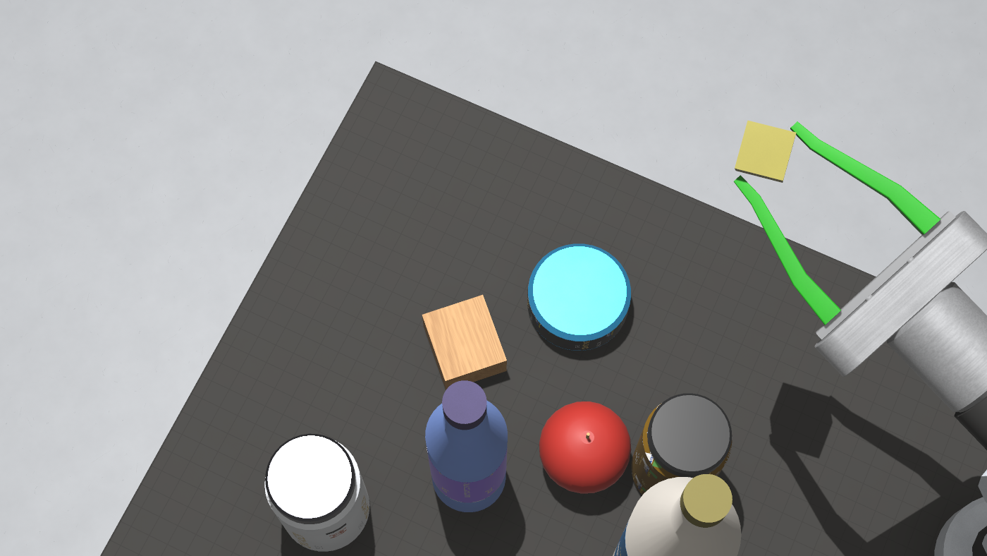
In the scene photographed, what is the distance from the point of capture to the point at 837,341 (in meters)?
0.957

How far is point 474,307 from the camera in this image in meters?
1.271

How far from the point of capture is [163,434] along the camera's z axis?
215.2 cm

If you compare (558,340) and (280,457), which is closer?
(280,457)

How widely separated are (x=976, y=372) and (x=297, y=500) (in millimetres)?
486

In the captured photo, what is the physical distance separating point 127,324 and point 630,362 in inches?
43.90

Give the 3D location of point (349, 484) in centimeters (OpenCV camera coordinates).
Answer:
(-10.5, 15.0, 113.0)

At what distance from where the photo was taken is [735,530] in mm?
1041

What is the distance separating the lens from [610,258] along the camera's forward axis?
50.43 inches

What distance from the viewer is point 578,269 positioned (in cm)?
127.8

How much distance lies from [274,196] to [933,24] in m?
1.034

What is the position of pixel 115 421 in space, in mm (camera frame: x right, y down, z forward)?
(-526, 200, 2158)

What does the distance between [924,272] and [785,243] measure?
0.283 feet

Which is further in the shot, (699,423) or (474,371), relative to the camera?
(474,371)

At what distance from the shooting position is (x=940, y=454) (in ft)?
4.142

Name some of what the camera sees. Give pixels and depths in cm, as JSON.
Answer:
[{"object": "jar", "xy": [682, 441], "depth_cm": 113.7}, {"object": "block", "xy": [765, 151], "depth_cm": 96.6}]

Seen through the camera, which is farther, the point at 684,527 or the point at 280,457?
the point at 280,457

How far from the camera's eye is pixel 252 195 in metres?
2.271
